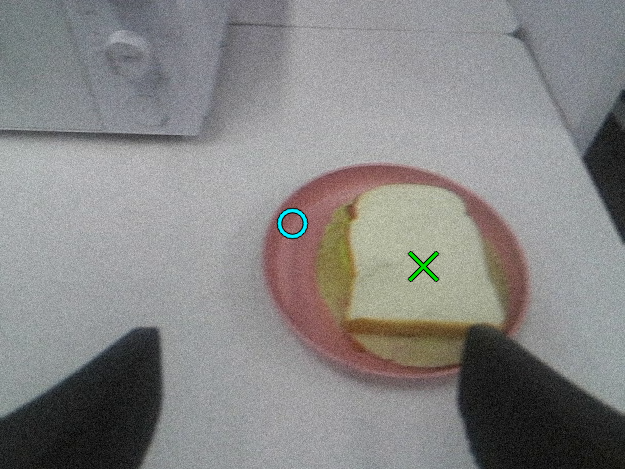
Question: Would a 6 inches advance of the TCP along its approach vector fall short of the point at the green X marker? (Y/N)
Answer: Y

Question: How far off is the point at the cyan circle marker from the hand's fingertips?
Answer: 13 inches

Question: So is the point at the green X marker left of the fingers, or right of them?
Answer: right

